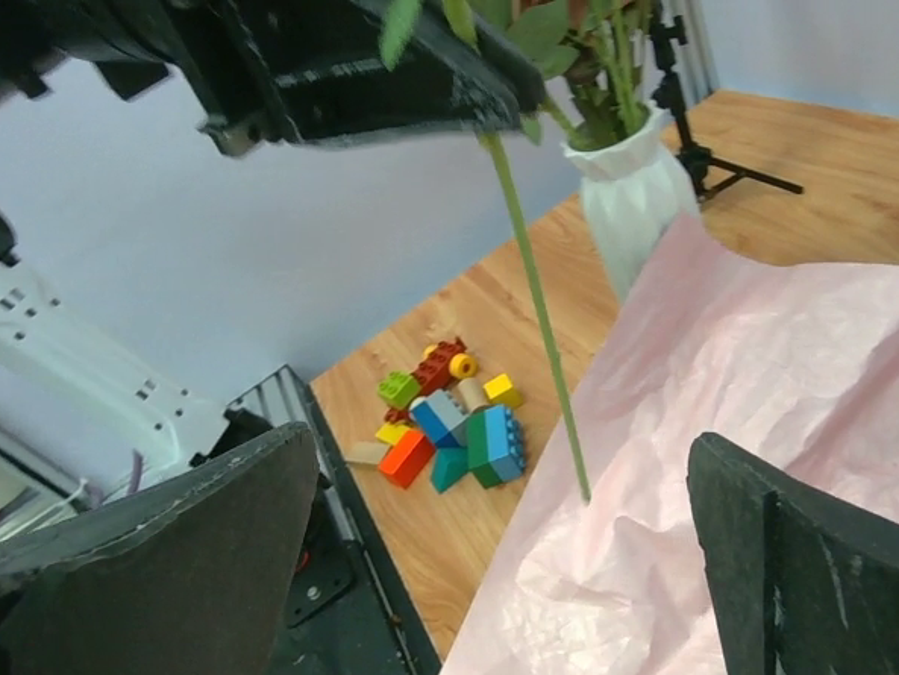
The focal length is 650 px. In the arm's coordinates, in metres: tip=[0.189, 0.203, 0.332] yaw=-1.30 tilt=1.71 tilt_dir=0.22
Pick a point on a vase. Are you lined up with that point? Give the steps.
Vase: at (637, 185)
Going straight down, the gripper lands: below the picture
Gap right in the picture ≈ 0.039 m
Gap up in the picture ≈ 0.301 m
Picture right, in the arm's axes = (cos(yaw), sin(yaw)) = (cos(-1.30), sin(-1.30)) = (0.267, -0.964)
Picture up, in the arm's axes = (-sin(yaw), cos(yaw)) = (0.964, 0.267)
Move = gap right · picture right + gap up · picture up = 0.039 · (0.267, -0.964) + 0.301 · (0.964, 0.267) = (0.301, 0.043) m
Goal = tip + move = (0.189, 0.203) + (0.301, 0.043) = (0.490, 0.246) m
Distance to move = √(0.301² + 0.043²) = 0.304 m
Lined up (within 0.02 m)? 0.304 ≥ 0.02, so no
